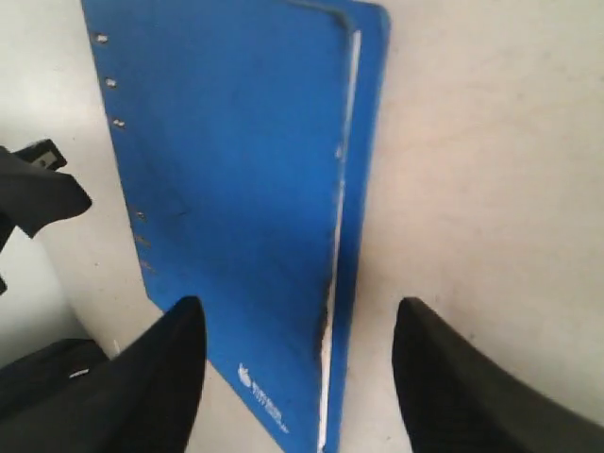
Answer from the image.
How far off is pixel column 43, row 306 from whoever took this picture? 99.4 centimeters.
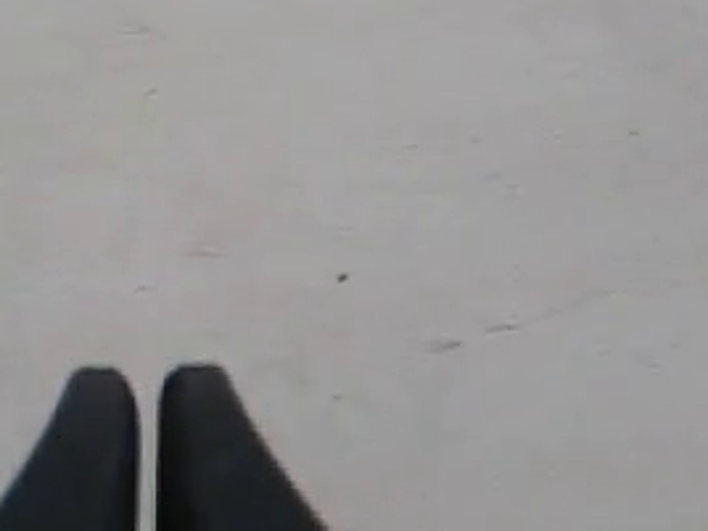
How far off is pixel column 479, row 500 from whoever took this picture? 32.1 centimeters.
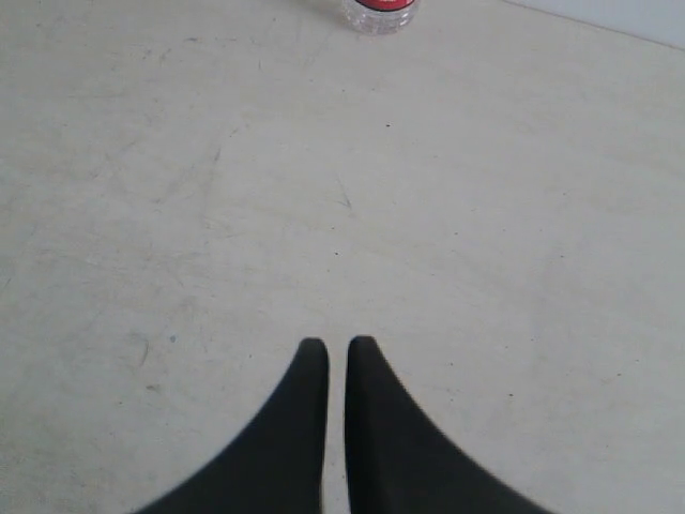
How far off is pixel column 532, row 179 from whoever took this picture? 41.6 centimeters.
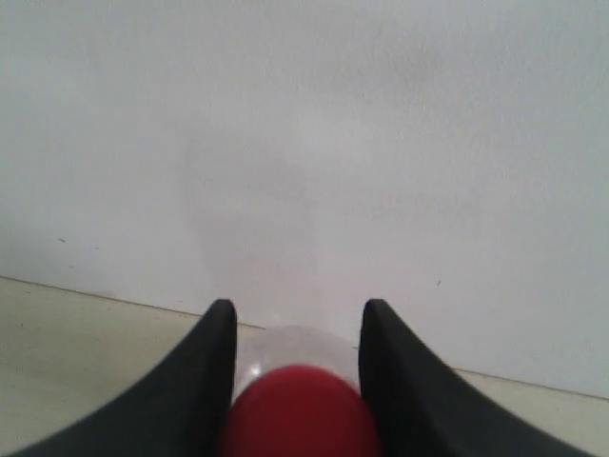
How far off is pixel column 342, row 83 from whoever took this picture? 18.4 centimeters.
